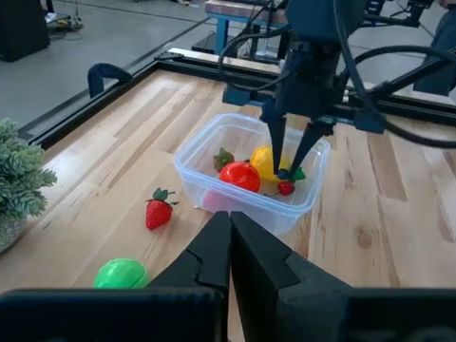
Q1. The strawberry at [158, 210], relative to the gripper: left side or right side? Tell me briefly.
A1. The side of the gripper that the strawberry at [158, 210] is on is the left.

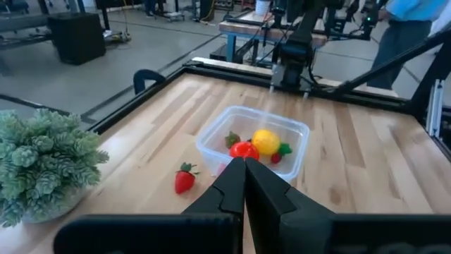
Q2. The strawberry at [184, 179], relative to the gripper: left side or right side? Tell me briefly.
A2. The side of the gripper that the strawberry at [184, 179] is on is the left.

